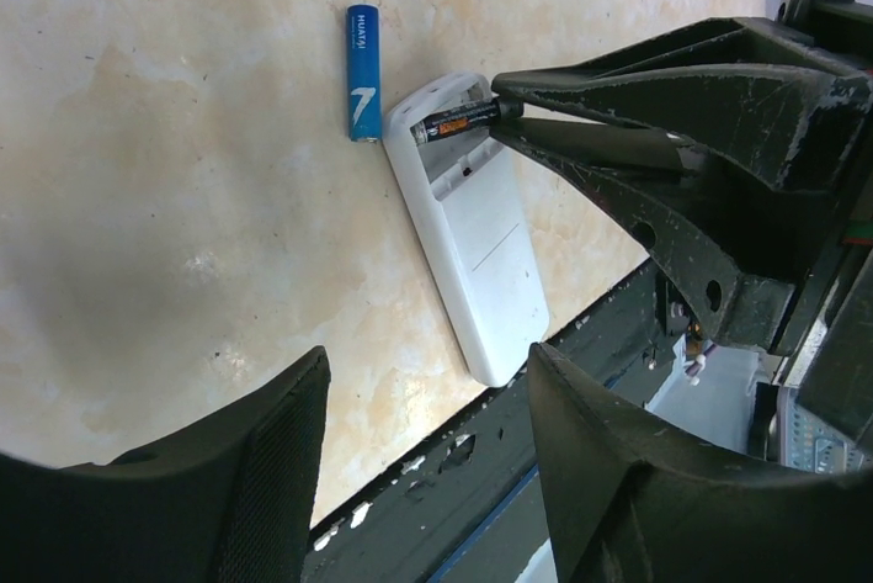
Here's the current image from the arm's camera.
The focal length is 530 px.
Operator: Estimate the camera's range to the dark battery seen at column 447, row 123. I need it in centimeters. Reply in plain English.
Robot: From where the picture was taken, the dark battery seen at column 447, row 123 is about 19.2 cm away.
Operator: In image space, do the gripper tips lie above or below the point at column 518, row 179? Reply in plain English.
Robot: In the picture, the gripper tips are below the point at column 518, row 179.
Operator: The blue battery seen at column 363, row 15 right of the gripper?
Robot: no
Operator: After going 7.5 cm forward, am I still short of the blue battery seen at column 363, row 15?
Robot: yes
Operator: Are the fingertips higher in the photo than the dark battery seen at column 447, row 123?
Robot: No.
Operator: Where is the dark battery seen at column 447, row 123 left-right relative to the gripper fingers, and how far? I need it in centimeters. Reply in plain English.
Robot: Taken left-right from the claw, the dark battery seen at column 447, row 123 is located 0.5 cm right.
